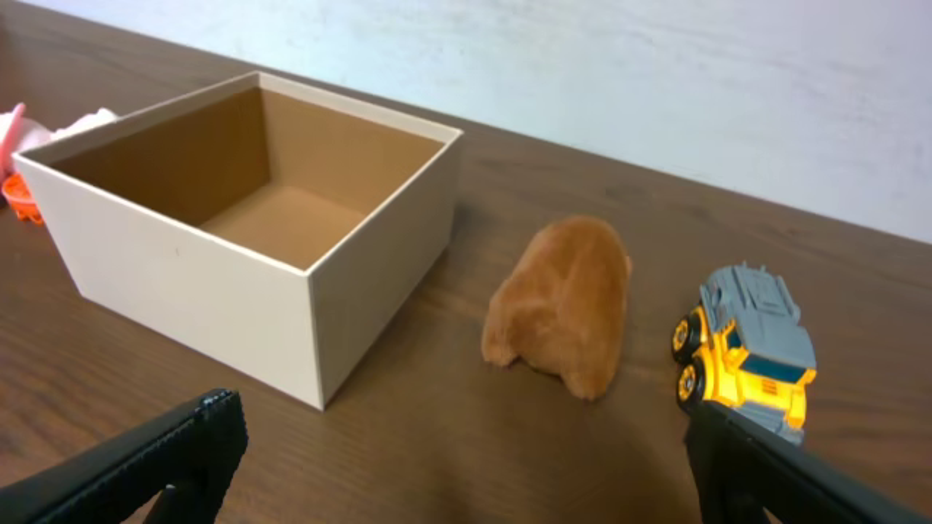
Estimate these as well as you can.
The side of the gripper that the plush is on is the right.
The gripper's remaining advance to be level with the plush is 6.0 inches.
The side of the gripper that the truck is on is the right.
